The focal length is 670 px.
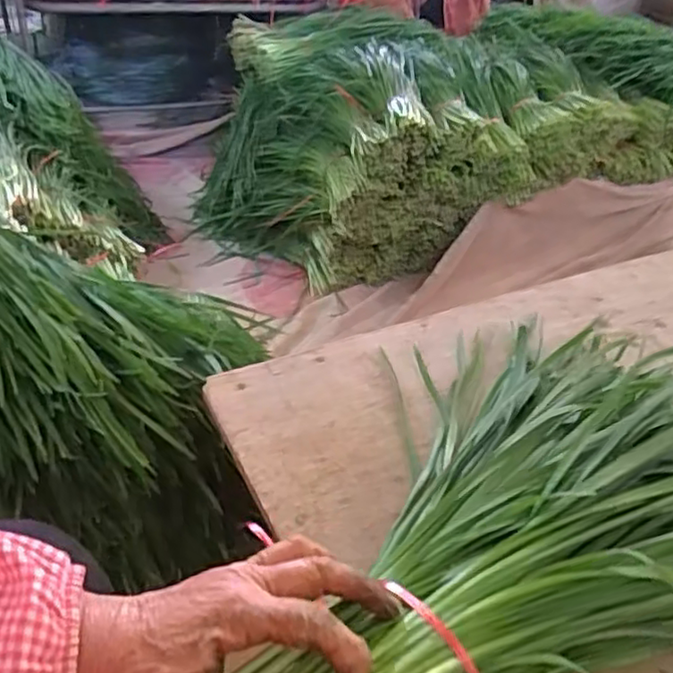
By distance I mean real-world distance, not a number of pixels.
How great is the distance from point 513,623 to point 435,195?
1.030 meters

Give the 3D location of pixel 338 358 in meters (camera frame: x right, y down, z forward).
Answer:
(0.002, 0.020, 0.627)

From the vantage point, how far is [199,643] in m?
0.310

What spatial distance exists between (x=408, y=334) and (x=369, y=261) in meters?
0.720

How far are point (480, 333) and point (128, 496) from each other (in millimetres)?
414

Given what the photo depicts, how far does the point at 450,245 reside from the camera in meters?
1.376

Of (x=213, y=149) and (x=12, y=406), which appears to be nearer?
(x=12, y=406)

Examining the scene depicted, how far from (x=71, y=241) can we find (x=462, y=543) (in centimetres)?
91.1

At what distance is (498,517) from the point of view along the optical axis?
0.401 m

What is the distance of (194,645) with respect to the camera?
1.014 feet

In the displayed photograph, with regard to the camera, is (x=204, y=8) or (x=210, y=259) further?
(x=204, y=8)

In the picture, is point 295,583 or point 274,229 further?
point 274,229

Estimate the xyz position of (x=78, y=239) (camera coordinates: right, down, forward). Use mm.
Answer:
(-427, -162, 1109)

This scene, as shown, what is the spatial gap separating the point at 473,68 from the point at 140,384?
981 millimetres

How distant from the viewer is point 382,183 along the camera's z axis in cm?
122.4

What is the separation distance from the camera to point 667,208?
157.7cm

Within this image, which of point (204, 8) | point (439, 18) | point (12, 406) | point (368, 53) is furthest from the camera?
point (439, 18)

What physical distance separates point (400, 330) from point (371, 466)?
17.4 centimetres

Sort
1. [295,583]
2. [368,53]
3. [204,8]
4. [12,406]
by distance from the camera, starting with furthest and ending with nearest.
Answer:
[204,8], [368,53], [12,406], [295,583]

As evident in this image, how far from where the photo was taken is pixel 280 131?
139.1 cm

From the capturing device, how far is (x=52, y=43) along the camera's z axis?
2.079m

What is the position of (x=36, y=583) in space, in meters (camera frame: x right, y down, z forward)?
(-0.135, 0.110, 0.312)

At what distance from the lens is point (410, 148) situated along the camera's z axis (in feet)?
3.894
